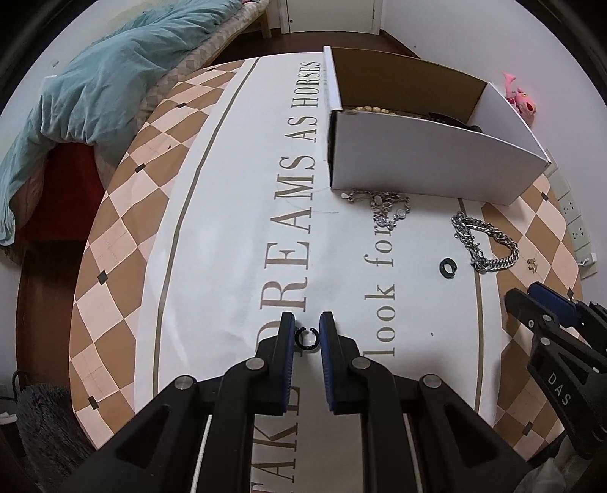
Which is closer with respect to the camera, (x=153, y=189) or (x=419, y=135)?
(x=419, y=135)

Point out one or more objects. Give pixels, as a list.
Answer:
- black ring [305,338]

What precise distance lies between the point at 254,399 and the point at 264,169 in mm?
164

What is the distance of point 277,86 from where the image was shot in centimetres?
22.9

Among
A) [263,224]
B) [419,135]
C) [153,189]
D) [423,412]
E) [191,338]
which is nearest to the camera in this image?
[423,412]

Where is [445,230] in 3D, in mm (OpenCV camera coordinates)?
(106, -20, 151)

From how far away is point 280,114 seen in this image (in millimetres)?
205

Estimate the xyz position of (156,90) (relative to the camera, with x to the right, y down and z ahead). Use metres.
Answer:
(-0.287, -0.324, 0.295)

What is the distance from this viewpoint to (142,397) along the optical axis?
117 mm

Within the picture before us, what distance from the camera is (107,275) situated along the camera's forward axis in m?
0.152

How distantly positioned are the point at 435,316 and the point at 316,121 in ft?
0.646

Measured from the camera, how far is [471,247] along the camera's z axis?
0.471 ft

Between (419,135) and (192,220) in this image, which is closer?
(419,135)

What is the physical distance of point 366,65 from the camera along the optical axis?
15.7 cm

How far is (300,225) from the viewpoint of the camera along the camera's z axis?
0.157 m

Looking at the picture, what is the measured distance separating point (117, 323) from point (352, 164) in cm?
21.4

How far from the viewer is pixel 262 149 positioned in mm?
186

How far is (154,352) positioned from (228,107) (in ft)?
0.842
